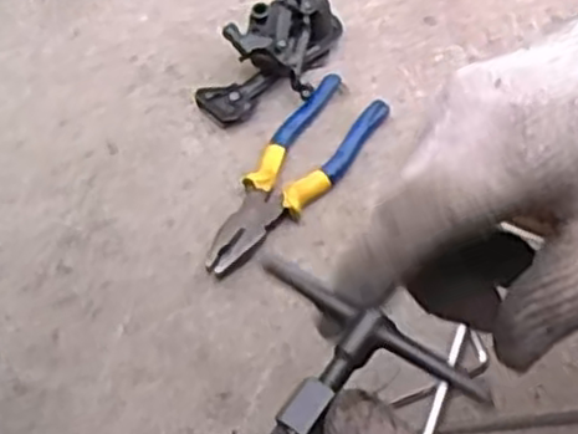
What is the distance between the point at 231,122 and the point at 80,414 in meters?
0.260

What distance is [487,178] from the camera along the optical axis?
12.23 inches

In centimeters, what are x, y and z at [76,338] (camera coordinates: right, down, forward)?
(-15.4, 8.8, 63.6)

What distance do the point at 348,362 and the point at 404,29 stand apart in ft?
1.703

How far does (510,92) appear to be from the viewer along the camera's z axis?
32.2 centimetres

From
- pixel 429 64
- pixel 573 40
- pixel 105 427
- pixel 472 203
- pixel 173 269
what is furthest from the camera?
pixel 429 64

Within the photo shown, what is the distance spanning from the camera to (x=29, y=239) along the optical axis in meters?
0.666

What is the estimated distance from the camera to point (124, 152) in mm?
711

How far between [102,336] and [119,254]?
0.065 metres

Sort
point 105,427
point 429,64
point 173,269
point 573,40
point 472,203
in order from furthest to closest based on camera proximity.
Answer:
point 429,64, point 173,269, point 105,427, point 573,40, point 472,203

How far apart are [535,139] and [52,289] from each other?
0.433m

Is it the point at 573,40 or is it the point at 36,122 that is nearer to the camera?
the point at 573,40

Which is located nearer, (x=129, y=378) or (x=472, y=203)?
(x=472, y=203)

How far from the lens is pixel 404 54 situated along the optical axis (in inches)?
29.83

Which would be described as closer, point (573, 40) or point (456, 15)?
point (573, 40)

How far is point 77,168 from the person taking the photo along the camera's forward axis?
2.312 feet

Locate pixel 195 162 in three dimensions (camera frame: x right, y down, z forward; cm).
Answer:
(-7.5, -4.4, 70.6)

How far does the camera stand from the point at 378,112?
2.344 ft

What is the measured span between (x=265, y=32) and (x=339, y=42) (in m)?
0.082

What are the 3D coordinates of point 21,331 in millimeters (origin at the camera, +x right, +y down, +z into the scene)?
(-195, 84, 635)

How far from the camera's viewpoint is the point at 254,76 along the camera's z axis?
2.389ft

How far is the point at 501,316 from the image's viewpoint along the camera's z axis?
333 mm
